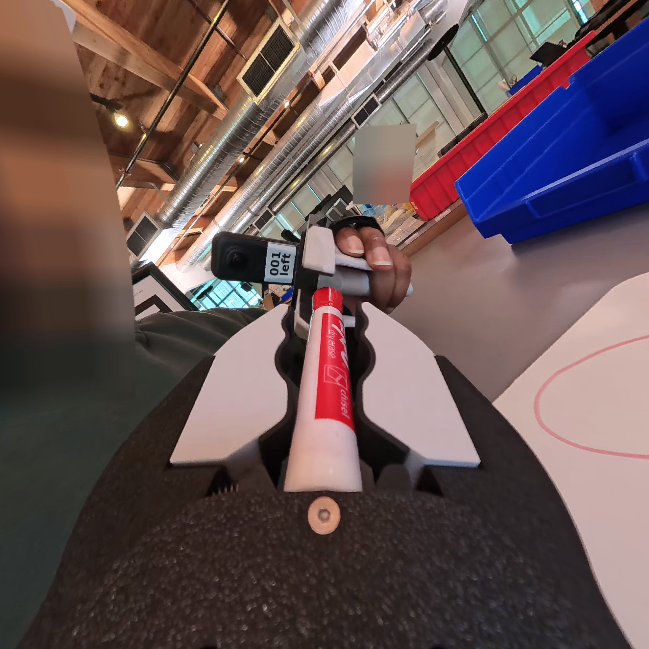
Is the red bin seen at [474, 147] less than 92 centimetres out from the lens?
yes
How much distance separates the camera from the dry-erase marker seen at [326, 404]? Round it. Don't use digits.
eight centimetres
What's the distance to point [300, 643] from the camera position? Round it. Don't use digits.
four centimetres
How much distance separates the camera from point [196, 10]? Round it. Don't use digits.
two hundred fifty-eight centimetres
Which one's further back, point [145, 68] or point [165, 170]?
point [165, 170]
